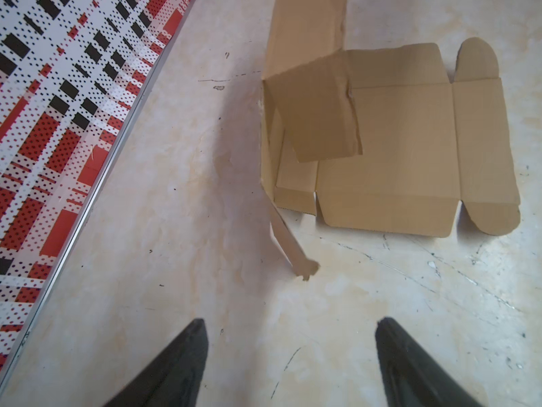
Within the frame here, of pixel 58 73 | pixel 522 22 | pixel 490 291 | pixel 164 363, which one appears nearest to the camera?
pixel 164 363

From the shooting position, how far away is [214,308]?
0.26m

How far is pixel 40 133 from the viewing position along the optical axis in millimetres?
371

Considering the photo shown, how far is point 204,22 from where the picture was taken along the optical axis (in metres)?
0.49

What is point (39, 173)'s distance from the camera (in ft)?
1.23

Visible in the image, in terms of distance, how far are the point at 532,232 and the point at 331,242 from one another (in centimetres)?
18.5

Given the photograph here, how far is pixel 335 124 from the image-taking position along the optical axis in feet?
0.41

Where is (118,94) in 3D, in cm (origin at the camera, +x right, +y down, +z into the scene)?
(-29.0, -19.6, 46.9)

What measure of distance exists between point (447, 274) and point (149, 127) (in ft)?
1.52

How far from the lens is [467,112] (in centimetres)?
21.1

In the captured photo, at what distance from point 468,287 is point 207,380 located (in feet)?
0.85

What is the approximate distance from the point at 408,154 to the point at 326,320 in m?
0.17

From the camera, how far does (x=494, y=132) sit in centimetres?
19.7

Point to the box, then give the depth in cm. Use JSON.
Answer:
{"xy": [402, 148], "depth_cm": 22.4}

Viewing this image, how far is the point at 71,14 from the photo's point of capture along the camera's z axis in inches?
15.52

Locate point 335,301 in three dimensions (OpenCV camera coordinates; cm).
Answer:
(6.5, 9.0, 22.2)

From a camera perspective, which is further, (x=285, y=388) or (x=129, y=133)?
(x=129, y=133)

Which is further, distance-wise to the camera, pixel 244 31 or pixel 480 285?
pixel 244 31
